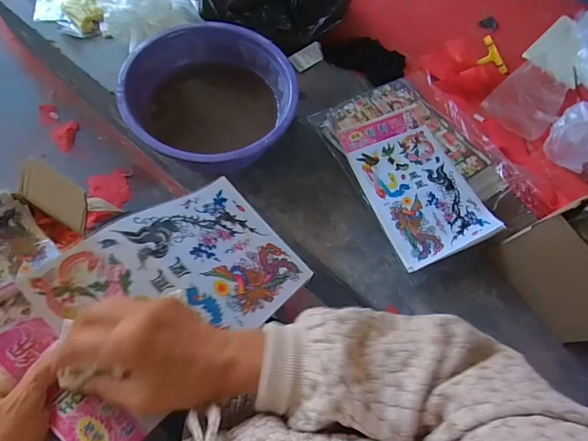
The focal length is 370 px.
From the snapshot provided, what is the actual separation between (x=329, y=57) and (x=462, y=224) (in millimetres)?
454

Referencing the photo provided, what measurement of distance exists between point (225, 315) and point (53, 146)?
77.0 centimetres

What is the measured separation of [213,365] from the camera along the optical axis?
0.844 ft

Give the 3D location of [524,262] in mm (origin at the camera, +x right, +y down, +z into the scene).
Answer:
(357, 65, 579)

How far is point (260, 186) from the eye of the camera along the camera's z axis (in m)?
0.682

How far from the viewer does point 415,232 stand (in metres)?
0.630

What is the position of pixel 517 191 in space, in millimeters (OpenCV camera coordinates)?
(409, -53, 683)

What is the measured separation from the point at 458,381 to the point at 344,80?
0.684 metres

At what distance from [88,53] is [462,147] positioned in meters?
0.777

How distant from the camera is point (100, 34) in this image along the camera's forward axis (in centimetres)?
79.3

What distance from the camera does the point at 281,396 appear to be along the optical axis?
0.864 feet

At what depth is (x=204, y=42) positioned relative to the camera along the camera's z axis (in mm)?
719

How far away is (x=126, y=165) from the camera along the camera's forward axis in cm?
86.0

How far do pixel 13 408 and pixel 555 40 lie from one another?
116.0cm

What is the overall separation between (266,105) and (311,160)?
135mm

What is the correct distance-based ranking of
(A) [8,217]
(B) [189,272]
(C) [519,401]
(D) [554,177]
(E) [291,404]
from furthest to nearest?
(D) [554,177], (A) [8,217], (B) [189,272], (E) [291,404], (C) [519,401]

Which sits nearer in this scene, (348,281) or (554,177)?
(348,281)

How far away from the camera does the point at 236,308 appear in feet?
1.169

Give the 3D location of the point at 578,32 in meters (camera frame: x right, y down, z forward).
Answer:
(0.676, -0.446, 0.889)

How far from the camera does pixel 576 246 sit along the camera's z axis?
1.617 feet

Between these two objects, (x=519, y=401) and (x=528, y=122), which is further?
(x=528, y=122)

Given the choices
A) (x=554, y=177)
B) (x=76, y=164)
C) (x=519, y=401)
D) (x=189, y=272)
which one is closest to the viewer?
(x=519, y=401)

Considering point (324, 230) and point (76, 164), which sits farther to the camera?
point (76, 164)
